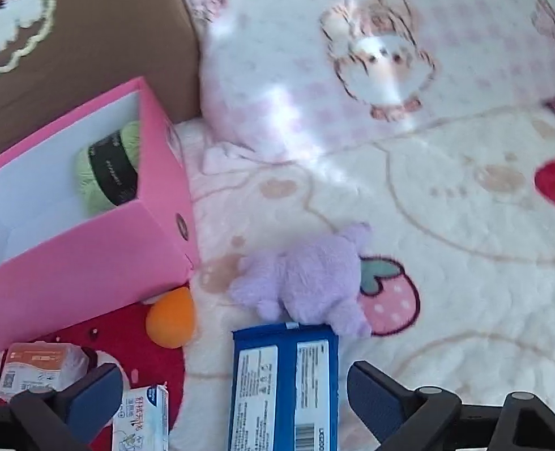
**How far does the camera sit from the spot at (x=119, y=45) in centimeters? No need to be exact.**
42 cm

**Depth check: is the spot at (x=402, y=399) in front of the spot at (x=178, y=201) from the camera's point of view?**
Yes

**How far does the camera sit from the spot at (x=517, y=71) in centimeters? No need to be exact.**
37 cm

